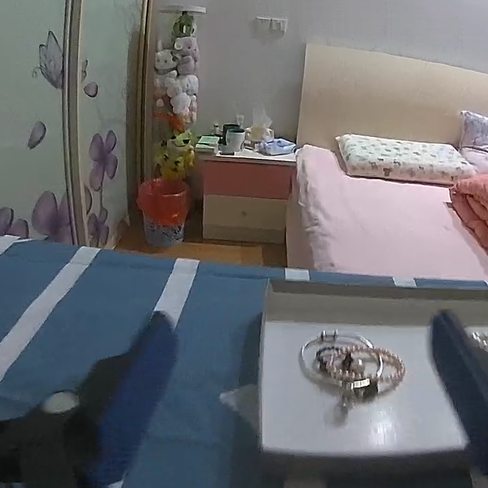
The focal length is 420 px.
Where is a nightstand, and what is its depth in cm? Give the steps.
Pixel: (246, 187)
Edges: (242, 241), (247, 149)
Span in the image = sqrt((247 - 242)^2 + (241 - 149)^2) = 92 px
Actual span: about 46.2 cm
Depth = focal length * actual span / span in the image = 420 * 46.2 / 92 = 210.9 cm
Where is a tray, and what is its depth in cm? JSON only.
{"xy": [409, 428], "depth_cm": 27.7}
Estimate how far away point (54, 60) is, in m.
1.18
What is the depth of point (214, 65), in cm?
213.0
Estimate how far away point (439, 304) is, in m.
0.42
